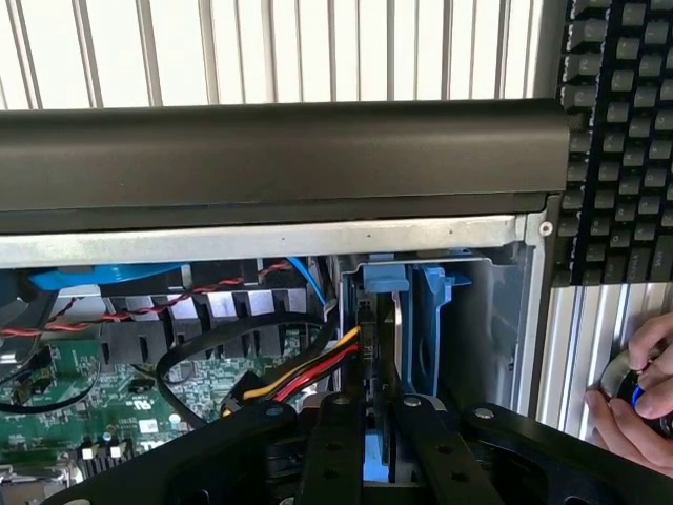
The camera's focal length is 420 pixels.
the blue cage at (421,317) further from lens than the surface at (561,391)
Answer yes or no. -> No.
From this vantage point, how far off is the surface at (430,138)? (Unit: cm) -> I'd say 13.2 centimetres.
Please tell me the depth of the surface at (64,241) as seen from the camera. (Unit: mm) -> Estimated at 133 millimetres.
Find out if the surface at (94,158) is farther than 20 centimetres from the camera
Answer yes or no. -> No.
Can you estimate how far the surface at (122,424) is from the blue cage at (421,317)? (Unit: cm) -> That's roughly 26.1 centimetres.
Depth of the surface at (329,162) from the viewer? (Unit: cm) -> Looks like 13.1 centimetres.
